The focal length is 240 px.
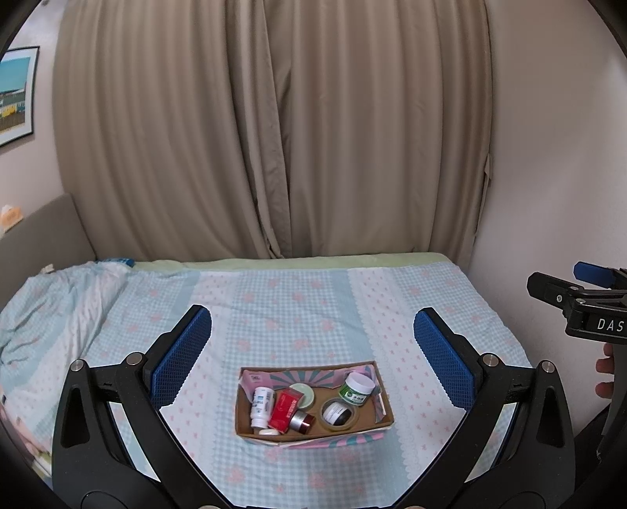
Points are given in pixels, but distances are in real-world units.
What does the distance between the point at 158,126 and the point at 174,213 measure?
1.270 feet

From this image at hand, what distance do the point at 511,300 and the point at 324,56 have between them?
1184 mm

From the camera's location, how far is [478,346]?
60.1cm

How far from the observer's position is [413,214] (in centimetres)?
96.2

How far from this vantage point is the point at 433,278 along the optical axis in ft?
2.976

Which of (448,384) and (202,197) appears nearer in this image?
(448,384)

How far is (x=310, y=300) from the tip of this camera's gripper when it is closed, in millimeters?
727

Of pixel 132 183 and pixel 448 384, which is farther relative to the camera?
pixel 132 183

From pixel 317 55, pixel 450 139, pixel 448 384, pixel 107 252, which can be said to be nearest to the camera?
pixel 448 384

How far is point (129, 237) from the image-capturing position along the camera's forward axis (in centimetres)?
94.4

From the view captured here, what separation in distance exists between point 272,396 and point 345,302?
0.441 m

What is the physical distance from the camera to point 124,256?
3.258 ft

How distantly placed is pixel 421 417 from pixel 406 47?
3.952ft

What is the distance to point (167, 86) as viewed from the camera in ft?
2.153

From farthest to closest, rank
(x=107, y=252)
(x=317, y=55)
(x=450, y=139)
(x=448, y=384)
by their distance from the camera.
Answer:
(x=107, y=252)
(x=450, y=139)
(x=317, y=55)
(x=448, y=384)

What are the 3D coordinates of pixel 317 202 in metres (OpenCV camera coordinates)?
(0.021, -0.167, 0.955)

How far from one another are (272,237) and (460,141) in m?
0.891

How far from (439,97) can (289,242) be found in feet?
2.919

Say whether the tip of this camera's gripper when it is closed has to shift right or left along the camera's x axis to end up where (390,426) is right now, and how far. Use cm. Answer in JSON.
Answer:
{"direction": "right", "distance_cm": 16.0}

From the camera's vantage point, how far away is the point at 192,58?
59.9 centimetres

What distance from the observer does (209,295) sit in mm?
838

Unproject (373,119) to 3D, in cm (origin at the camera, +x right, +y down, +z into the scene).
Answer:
(22.5, -45.5, 77.1)

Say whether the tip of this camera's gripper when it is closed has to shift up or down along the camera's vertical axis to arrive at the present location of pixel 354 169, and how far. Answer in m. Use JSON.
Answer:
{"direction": "up", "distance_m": 0.314}

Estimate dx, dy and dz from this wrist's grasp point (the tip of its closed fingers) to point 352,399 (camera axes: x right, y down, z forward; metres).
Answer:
(0.093, 0.318, 0.323)

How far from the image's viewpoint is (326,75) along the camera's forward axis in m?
0.715

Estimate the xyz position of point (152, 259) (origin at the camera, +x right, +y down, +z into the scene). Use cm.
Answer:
(-81.1, 7.7, 102.3)

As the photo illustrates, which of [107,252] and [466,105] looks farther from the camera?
[107,252]
